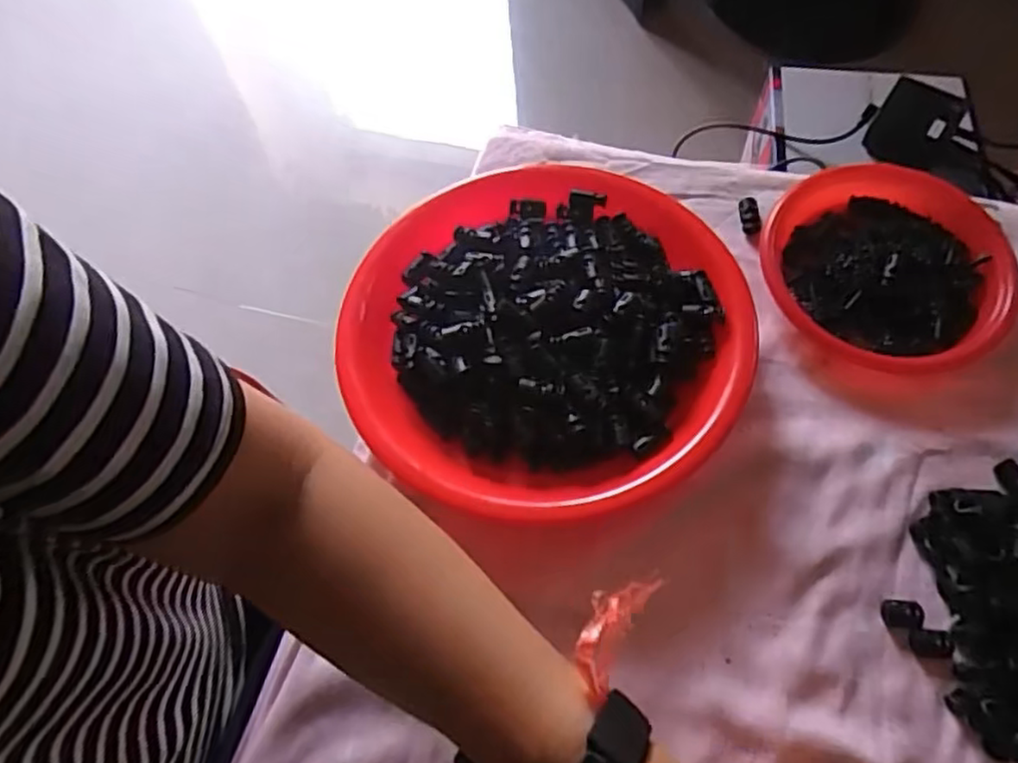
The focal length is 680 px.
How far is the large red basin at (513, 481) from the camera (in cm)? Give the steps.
Edges: (333, 343), (758, 343)
Actual size ≈ 28.0 cm
Size in pixels = 758 - 333 = 425 px
Distance from the camera = focal length * actual size / size in pixels = 680 * 28.0 / 425 = 44.8 cm
